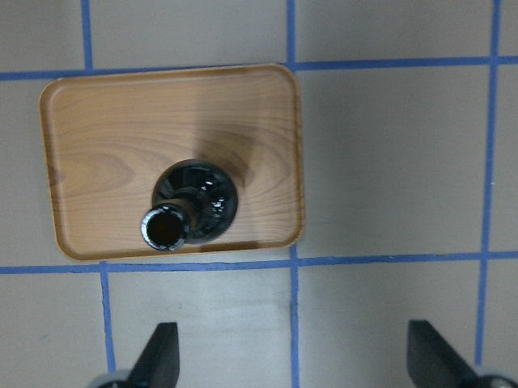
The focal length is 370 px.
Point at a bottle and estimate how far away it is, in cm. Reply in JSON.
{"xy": [195, 194], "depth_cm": 34.4}
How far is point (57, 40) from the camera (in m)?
0.444
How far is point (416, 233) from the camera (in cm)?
47.3
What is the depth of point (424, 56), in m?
0.446
